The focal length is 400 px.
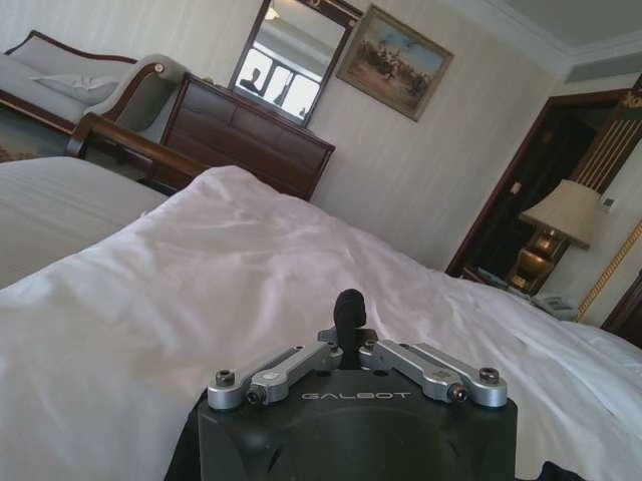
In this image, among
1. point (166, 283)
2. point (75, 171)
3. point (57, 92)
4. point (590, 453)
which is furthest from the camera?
point (57, 92)

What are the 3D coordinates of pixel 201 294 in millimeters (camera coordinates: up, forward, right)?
(-60, 485, -149)

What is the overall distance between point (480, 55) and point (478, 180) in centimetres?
104.6

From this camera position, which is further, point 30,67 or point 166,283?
point 30,67

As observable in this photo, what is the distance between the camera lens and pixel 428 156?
3.48m

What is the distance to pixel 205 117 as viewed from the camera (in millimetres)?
2749

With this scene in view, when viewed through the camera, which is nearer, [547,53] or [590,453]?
[590,453]

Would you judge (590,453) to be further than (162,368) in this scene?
Yes

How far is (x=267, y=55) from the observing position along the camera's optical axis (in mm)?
3076

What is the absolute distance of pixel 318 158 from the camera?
293.3cm

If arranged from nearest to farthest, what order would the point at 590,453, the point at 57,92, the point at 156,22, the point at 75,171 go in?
the point at 590,453
the point at 75,171
the point at 57,92
the point at 156,22

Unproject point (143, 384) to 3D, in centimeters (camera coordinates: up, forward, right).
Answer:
(-11.0, 31.2, -14.1)

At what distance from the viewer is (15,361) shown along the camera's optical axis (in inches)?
10.12

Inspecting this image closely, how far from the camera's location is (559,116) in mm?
3318

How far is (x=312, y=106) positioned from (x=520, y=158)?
72.64 inches

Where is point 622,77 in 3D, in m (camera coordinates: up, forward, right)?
(1.172, 2.746, 2.091)

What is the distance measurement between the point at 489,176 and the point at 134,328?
3680 mm

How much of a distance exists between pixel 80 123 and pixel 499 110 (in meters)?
3.22

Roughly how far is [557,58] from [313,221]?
325.7cm

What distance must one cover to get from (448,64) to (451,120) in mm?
452

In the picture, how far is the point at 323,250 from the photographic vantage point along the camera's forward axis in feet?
3.19

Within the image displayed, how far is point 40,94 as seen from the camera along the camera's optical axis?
2.35 m

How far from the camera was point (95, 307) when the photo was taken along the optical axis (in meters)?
0.37
